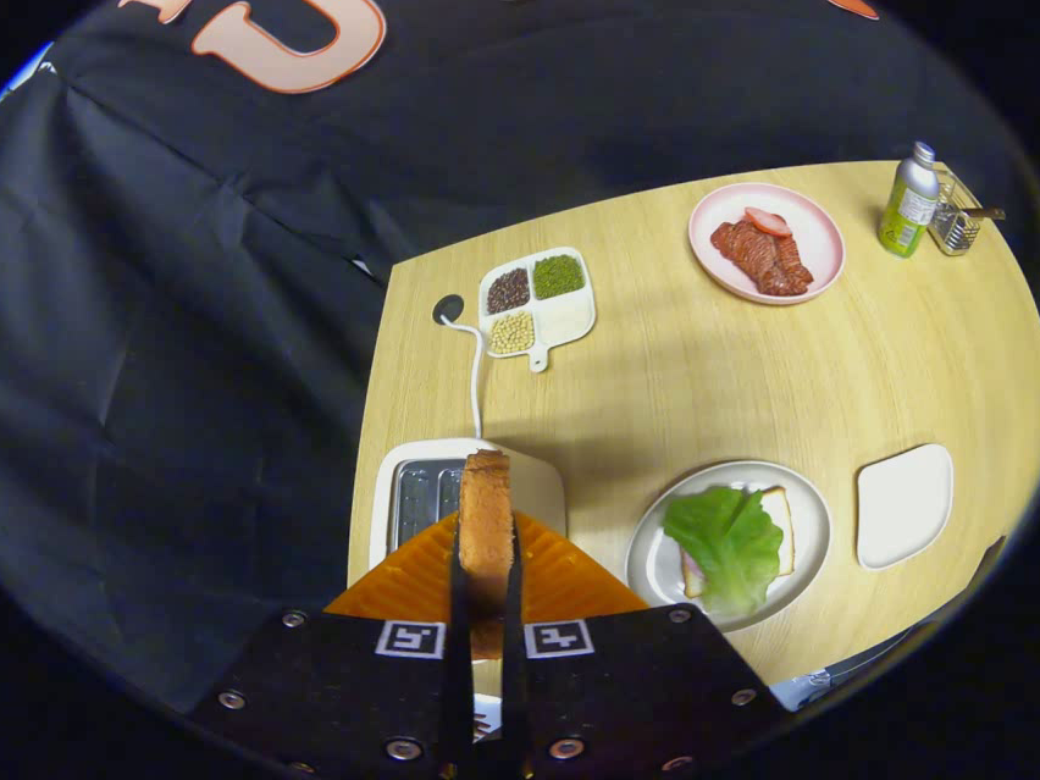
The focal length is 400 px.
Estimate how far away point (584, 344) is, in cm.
48.4
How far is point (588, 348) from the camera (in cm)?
47.8
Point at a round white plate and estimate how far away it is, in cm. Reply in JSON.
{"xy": [653, 568], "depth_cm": 31.2}
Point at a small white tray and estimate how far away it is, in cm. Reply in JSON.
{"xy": [566, 311], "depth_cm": 49.8}
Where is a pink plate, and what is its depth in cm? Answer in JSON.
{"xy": [822, 247], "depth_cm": 35.9}
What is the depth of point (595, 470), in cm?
40.6
